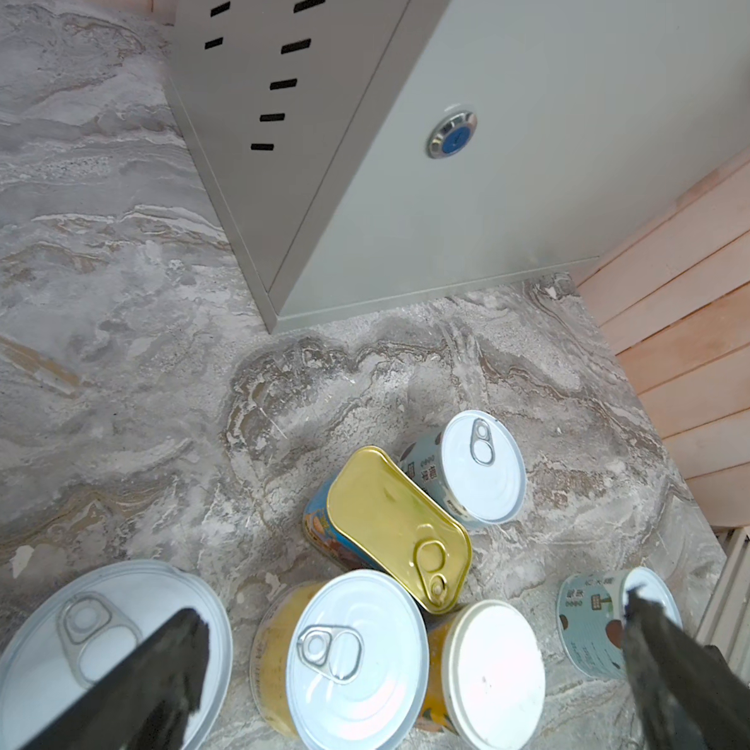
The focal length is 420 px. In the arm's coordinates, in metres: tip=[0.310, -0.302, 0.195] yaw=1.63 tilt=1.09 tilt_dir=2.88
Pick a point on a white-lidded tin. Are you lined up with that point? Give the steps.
White-lidded tin: pixel (463, 462)
Going straight down, the gripper lands at: (231, 644)
Offset right in the picture ≈ 0.117 m
Offset up in the picture ≈ 0.098 m
Picture right, in the arm's axes = (cos(yaw), sin(yaw)) = (cos(1.63), sin(1.63)) = (-0.059, 0.998)
Picture up, in the arm's axes = (-sin(yaw), cos(yaw)) = (-0.998, -0.059)
Move = offset right · picture right + offset up · picture up = 0.117 · (-0.059, 0.998) + 0.098 · (-0.998, -0.059) = (-0.105, 0.111) m
Goal = tip + move = (0.310, -0.302) + (-0.105, 0.111) = (0.205, -0.191) m
Distance to move = √((-0.105)² + 0.111²) = 0.153 m
Lined up (within 0.02 m)? 0.153 ≥ 0.02, so no
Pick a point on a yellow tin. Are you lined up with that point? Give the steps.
Yellow tin: pixel (375, 522)
Going straight down, the gripper lands at: (231, 644)
Offset right in the picture ≈ 0.058 m
Offset up in the picture ≈ 0.057 m
Picture right, in the arm's axes = (cos(yaw), sin(yaw)) = (cos(1.63), sin(1.63)) = (-0.059, 0.998)
Picture up, in the arm's axes = (-sin(yaw), cos(yaw)) = (-0.998, -0.059)
Move = offset right · picture right + offset up · picture up = 0.058 · (-0.059, 0.998) + 0.057 · (-0.998, -0.059) = (-0.060, 0.055) m
Goal = tip + move = (0.310, -0.302) + (-0.060, 0.055) = (0.250, -0.247) m
Distance to move = √((-0.060)² + 0.055²) = 0.081 m
Lined up (within 0.02 m)? 0.081 ≥ 0.02, so no
